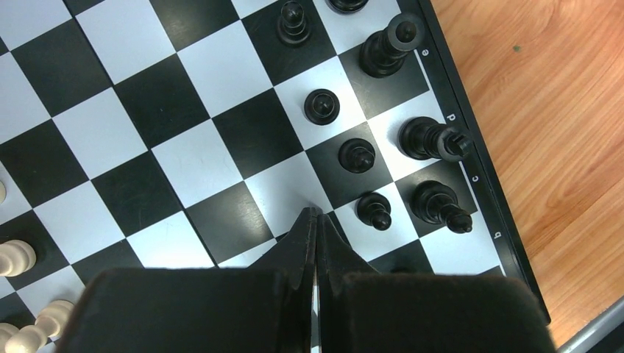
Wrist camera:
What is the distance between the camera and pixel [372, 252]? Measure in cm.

15.6

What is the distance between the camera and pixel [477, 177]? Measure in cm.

15.1

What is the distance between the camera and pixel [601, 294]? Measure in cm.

18.2

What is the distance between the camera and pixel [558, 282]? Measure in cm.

18.0

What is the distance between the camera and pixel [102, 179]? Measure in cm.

14.7

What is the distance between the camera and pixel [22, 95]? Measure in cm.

14.0

